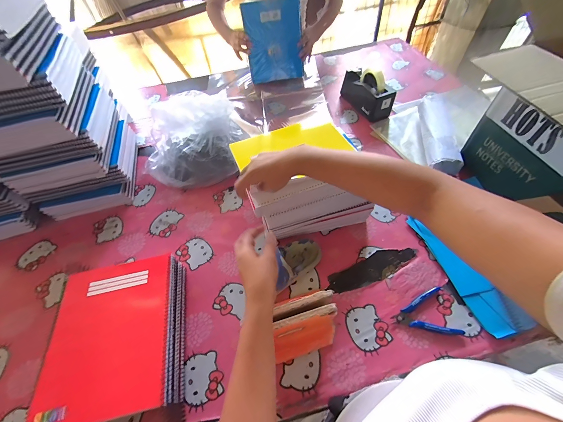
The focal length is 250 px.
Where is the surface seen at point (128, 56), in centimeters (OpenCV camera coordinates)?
(-94.0, -95.1, 153.5)

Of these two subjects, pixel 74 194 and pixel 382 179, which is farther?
pixel 74 194

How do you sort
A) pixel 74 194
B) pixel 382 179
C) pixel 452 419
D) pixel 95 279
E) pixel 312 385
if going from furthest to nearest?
1. pixel 74 194
2. pixel 95 279
3. pixel 312 385
4. pixel 382 179
5. pixel 452 419

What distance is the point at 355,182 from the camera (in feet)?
1.211

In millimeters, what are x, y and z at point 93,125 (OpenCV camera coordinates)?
(-424, -192, 564)

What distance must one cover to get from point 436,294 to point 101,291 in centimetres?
65.8

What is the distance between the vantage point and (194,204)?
690mm

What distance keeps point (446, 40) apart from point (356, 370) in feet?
7.857

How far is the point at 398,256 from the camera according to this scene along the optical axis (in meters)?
0.561

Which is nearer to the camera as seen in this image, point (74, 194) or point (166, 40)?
point (74, 194)

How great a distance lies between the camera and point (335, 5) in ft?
3.548

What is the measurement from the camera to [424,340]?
18.23 inches

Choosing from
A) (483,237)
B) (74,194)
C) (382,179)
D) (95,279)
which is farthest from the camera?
(74,194)

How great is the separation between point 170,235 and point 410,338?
1.894ft

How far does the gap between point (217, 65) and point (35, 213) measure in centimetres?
141.7

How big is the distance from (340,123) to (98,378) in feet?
2.912

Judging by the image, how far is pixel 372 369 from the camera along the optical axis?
1.449 ft

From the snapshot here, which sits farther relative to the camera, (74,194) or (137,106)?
(137,106)

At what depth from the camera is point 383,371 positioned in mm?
439

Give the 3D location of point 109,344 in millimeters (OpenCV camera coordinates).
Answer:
(-299, 233, 436)

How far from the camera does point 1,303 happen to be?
1.872 feet

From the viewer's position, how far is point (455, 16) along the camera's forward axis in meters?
1.738

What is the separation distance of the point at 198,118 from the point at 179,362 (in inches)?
22.04
